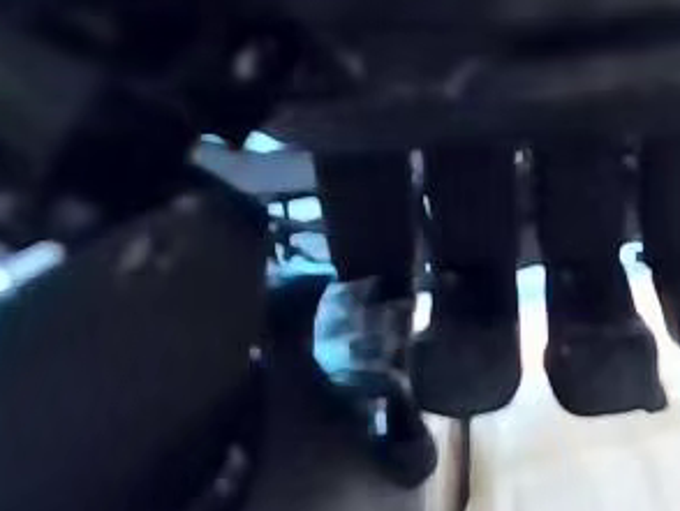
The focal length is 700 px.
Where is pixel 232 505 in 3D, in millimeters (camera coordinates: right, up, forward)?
(-11, -27, 77)

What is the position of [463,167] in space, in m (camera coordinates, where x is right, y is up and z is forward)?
(0.016, 0.011, 0.090)

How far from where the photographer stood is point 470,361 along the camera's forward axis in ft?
0.296

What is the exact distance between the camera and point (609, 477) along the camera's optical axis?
14.9 cm

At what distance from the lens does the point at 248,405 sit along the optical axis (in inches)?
2.88

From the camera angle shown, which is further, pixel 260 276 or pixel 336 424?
pixel 336 424

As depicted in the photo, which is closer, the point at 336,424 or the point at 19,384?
the point at 19,384

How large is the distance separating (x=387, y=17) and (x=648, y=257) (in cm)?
6.5

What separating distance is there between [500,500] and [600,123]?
0.112m

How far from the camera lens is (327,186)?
0.097 meters

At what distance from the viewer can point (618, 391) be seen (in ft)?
0.319

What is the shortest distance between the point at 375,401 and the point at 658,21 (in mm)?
62

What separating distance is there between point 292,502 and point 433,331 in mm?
28

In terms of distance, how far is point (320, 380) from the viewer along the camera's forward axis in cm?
9.4

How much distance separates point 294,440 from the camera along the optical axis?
8.9cm

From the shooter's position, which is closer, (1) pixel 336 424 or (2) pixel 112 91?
(2) pixel 112 91

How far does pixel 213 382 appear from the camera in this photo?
66mm

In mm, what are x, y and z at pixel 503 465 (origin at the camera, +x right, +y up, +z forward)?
(39, -51, 163)

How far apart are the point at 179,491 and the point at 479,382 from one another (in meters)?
0.040

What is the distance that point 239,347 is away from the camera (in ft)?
0.222
